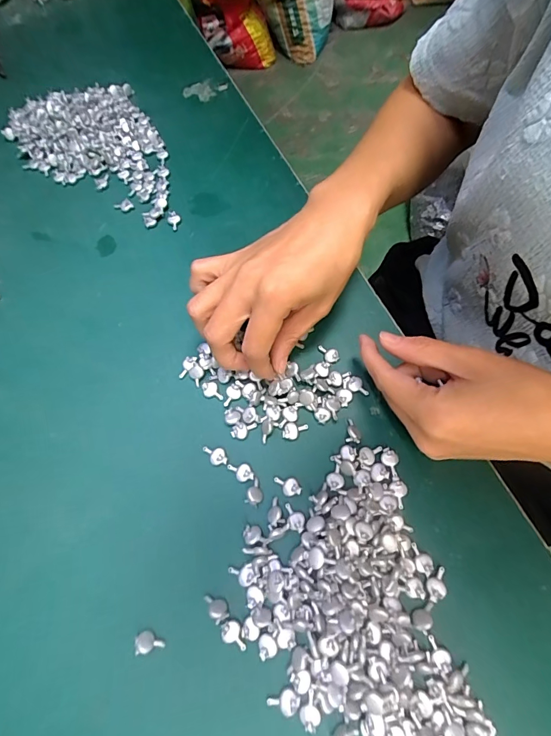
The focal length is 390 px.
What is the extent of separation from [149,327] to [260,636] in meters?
0.215

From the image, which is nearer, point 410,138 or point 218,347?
point 218,347

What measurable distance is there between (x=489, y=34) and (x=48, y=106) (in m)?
0.407

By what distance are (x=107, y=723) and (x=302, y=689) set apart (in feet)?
0.340

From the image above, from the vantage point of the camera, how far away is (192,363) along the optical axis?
286mm

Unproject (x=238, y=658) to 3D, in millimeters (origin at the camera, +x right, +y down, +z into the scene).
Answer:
(-20, 157, 228)

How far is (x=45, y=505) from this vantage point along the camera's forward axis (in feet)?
0.874

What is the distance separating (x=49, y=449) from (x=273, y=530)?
163mm

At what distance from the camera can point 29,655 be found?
0.780ft

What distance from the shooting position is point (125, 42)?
44.2cm

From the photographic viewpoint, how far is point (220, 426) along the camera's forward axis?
27.3 cm

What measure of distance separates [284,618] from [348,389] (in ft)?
0.456

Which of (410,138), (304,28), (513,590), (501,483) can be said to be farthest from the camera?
(304,28)

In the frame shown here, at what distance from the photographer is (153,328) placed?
1.003ft

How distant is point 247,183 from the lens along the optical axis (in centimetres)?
35.0

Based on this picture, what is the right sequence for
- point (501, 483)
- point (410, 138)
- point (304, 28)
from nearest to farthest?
1. point (501, 483)
2. point (410, 138)
3. point (304, 28)

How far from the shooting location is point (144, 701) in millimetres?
224

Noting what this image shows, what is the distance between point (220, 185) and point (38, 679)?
36.6 cm

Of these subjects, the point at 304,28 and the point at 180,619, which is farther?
the point at 304,28

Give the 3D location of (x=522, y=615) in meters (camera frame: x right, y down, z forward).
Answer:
(0.138, 0.137, 0.225)

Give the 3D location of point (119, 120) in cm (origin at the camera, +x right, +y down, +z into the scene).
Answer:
(-15.5, -24.9, 38.1)

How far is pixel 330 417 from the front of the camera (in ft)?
0.875

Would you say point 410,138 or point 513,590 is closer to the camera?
point 513,590
